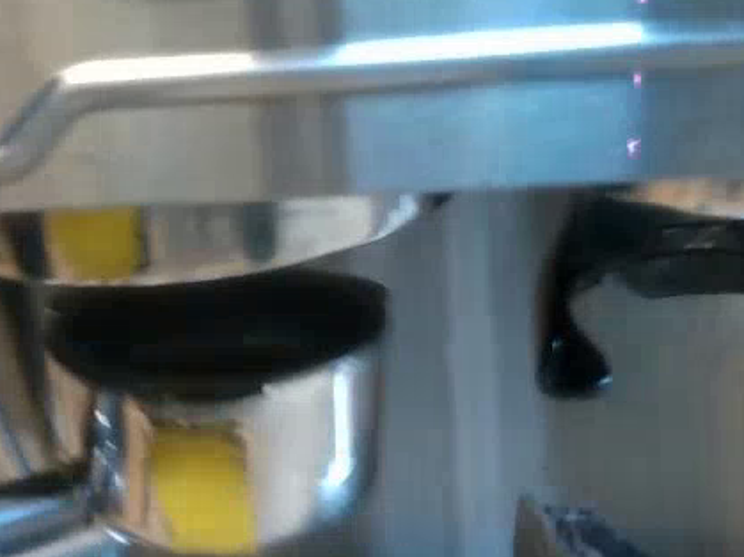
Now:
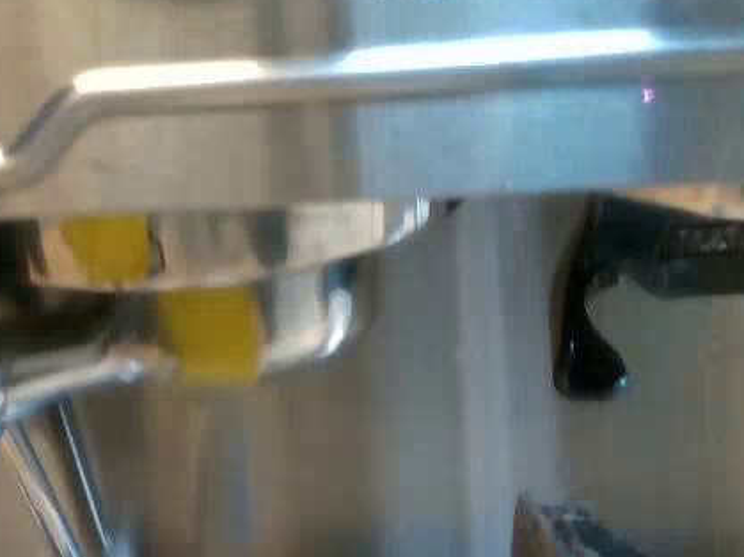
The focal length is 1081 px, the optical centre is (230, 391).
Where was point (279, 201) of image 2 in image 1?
[267, 195]
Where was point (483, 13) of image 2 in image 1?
[471, 5]
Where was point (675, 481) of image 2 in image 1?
[665, 483]
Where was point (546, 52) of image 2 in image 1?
[534, 44]
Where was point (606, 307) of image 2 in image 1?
[591, 306]
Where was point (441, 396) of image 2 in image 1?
[431, 397]
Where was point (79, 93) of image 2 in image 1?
[69, 84]
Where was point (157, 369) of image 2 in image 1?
moved
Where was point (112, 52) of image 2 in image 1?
[102, 44]
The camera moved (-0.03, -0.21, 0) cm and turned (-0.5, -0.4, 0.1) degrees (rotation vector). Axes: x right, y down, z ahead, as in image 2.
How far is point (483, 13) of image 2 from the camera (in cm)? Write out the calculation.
In image 1: (471, 5)
Lens distortion: small
With the camera's turn undone = (471, 5) rotated by (0.5, 0.4, -0.1) degrees = (479, -7)
Shift in y = -7 - 13 = -20 px
Pixels from centre = -7 - 391 = -398 px
Depth = (focal length * move down - pixels from centre * move ahead) / shift = (1081 * (-0.21) - (-398) * 0) / (-20) = (-227.01 - 0) / (-20) = -227.01 / (-20) = 11.4 cm
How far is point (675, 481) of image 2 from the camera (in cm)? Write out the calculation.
In image 1: (665, 483)
Lens distortion: small
With the camera's turn undone = (665, 483) rotated by (0.5, 0.4, -0.1) degrees = (674, 473)
Shift in y = 473 - 481 = -8 px, too small to triangulate
Estimated depth ~ 26.5 cm
